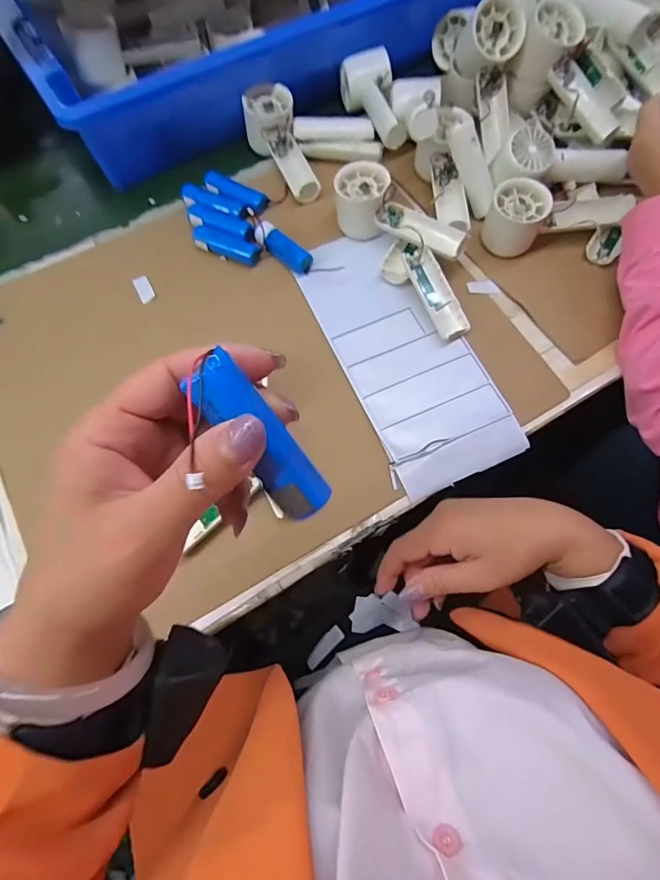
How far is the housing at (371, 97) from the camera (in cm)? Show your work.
Endpoints: (366, 50), (390, 150)
True size ~ 12.5 cm
Size in the image = sqrt((390 - 366)**2 + (150 - 50)**2) = 103 px
Focal length ~ 450 px
Depth = focal length * true size / size in the image = 450 * 12.5 / 103 = 54.6 cm
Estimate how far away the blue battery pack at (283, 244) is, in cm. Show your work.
Endpoints: (255, 225), (310, 270)
True size ~ 7.6 cm
Size in the image = sqrt((310 - 255)**2 + (270 - 225)**2) = 71 px
Depth = focal length * true size / size in the image = 450 * 7.6 / 71 = 48.2 cm
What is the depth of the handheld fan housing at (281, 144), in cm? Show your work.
Endpoints: (264, 85), (302, 204)
True size ~ 14.7 cm
Size in the image = sqrt((302 - 264)**2 + (204 - 85)**2) = 125 px
Depth = focal length * true size / size in the image = 450 * 14.7 / 125 = 52.9 cm
